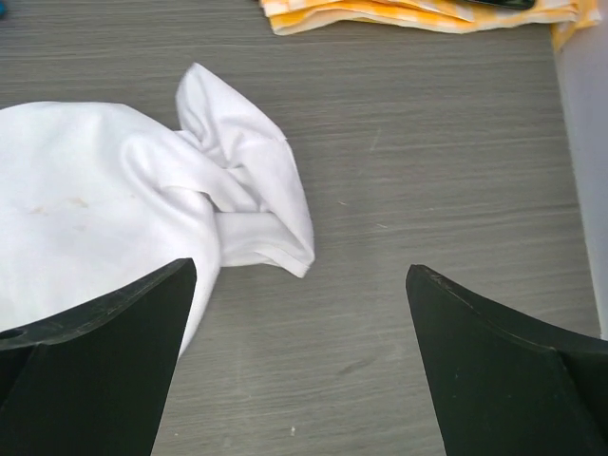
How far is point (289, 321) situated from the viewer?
0.372 meters

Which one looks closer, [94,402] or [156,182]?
[94,402]

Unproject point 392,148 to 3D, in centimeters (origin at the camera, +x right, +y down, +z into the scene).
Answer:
(9.6, -8.6, 40.7)

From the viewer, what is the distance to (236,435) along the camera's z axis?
1.160ft

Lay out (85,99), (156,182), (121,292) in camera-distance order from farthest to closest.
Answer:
(85,99)
(156,182)
(121,292)

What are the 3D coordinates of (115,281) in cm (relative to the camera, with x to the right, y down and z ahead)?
(-17.7, 5.0, 34.4)

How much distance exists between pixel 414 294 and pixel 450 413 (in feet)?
0.145

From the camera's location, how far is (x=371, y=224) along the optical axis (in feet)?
1.292

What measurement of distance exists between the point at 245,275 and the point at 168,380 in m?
0.249

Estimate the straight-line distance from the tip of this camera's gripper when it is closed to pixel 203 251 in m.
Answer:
0.230

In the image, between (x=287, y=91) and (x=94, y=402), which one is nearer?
(x=94, y=402)

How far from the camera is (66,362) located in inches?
2.79

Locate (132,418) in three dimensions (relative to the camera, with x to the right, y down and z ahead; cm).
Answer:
(-4.6, 5.1, 9.8)

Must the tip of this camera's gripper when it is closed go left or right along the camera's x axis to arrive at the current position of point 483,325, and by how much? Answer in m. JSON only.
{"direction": "right", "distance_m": 0.044}

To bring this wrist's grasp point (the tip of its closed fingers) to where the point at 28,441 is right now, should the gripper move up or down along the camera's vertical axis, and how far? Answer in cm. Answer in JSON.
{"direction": "down", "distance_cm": 2.0}

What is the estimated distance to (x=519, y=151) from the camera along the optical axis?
42.5 cm

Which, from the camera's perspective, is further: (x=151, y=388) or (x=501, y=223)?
(x=501, y=223)

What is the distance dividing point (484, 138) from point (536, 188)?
8.3 cm

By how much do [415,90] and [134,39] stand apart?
1.015ft

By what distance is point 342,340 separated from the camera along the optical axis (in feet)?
1.233

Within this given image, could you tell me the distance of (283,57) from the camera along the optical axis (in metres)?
0.405

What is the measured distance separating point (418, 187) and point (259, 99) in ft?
0.642

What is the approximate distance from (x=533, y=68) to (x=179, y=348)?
0.501 meters

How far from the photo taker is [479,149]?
419mm

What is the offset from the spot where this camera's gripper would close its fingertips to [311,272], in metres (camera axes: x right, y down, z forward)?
(0.009, 0.028, 0.231)

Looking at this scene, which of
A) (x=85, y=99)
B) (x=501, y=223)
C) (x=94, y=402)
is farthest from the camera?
(x=501, y=223)

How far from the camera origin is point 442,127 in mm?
417
